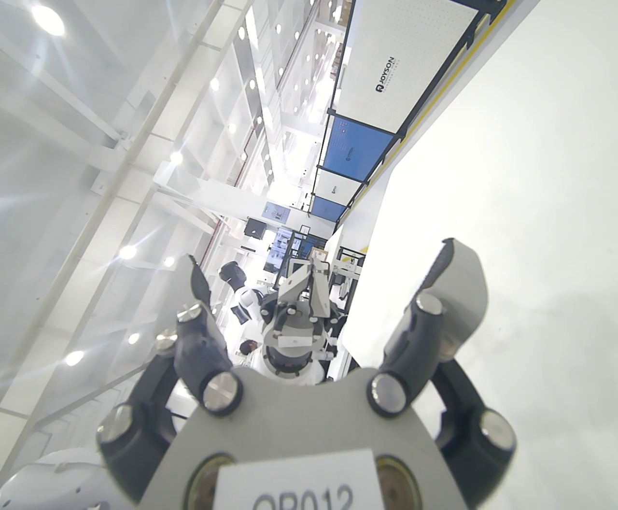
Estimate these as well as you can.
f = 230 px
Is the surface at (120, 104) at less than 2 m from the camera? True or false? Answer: false
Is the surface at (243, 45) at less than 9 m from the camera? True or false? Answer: true
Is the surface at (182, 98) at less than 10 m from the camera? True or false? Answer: true
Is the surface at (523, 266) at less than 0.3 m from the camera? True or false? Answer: true
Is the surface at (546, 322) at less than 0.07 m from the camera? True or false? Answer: false
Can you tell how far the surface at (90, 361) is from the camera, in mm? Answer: 4561 mm
